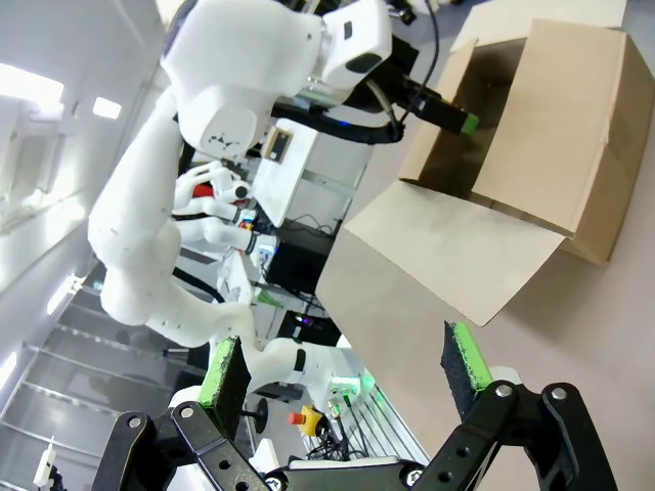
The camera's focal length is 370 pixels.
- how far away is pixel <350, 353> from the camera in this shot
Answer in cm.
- approximately 94.3 centimeters
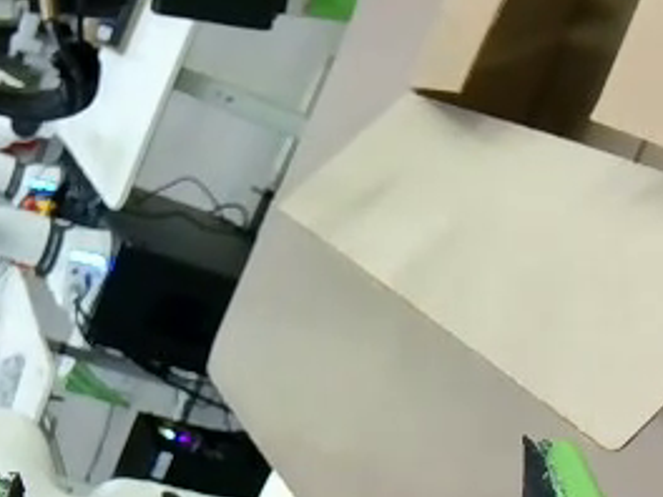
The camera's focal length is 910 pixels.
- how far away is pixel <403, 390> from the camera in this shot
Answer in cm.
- approximately 71.1 centimeters
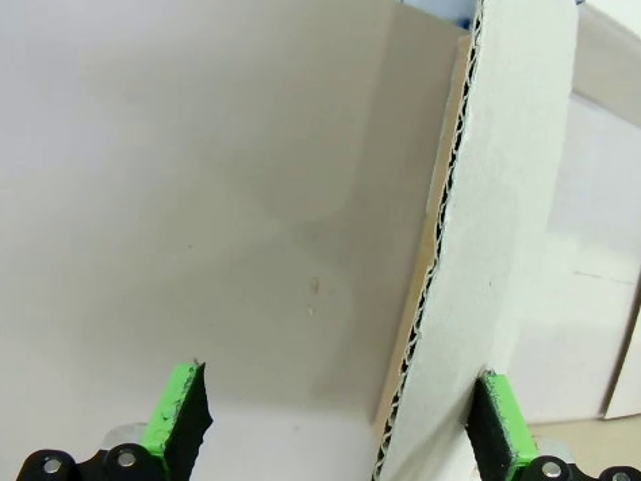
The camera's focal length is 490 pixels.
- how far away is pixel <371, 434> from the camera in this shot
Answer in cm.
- approximately 30.7 centimeters
